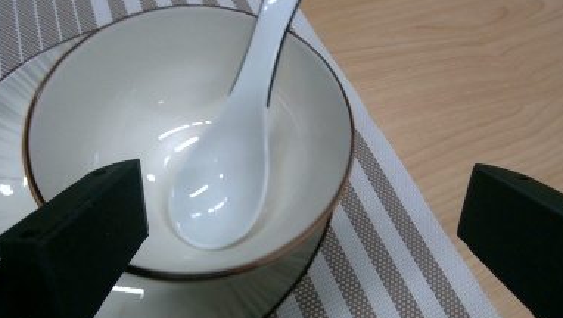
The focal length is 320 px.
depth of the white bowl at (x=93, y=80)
13.1 centimeters

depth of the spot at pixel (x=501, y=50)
26.2 centimeters

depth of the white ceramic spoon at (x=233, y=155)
14.4 centimeters

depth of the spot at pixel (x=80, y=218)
6.1 centimeters

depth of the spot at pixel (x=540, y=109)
23.7 centimeters

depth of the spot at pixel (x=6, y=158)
15.7 centimeters

